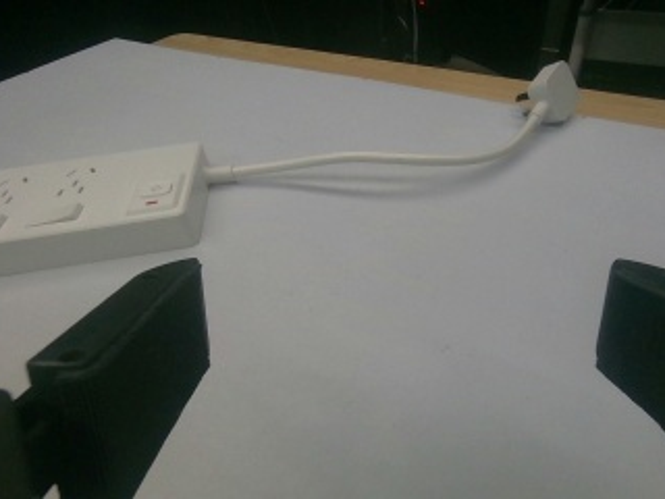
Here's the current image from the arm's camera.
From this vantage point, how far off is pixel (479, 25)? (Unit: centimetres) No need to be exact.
196 centimetres
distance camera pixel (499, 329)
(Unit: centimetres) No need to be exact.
21 centimetres
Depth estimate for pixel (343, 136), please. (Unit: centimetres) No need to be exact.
36 centimetres
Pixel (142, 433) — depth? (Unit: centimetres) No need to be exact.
7 centimetres
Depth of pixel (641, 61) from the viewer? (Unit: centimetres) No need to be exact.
141 centimetres
